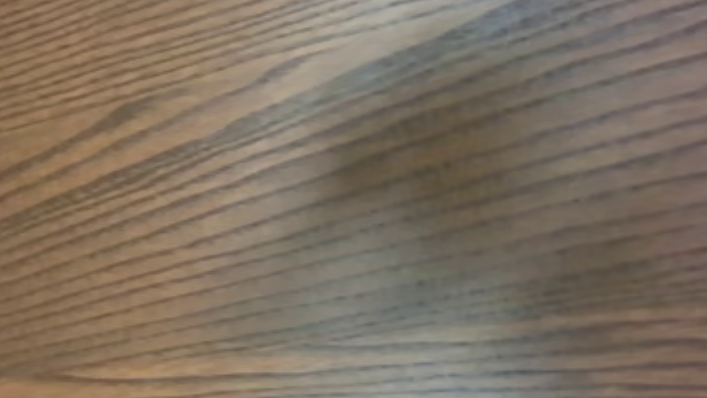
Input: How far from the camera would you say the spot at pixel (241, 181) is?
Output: 27 cm
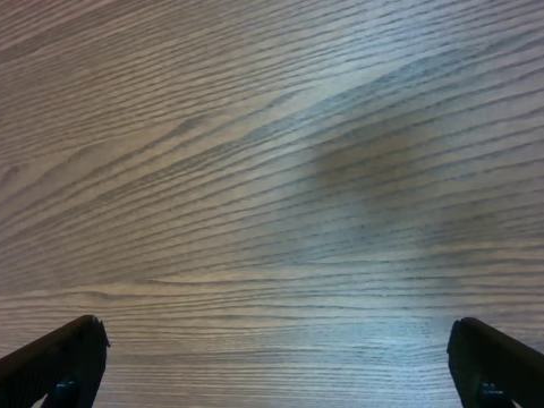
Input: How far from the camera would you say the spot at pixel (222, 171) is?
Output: 27 cm
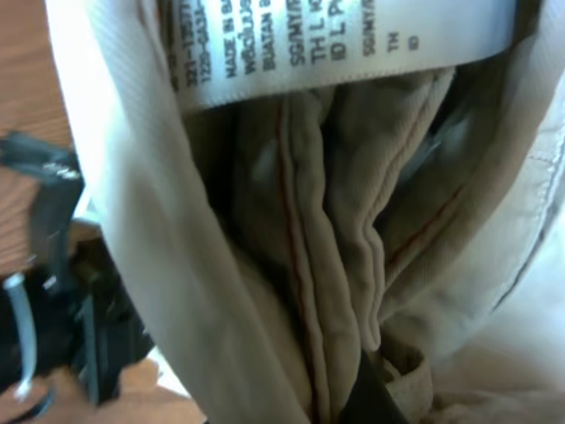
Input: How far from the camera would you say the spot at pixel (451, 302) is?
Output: 21 cm
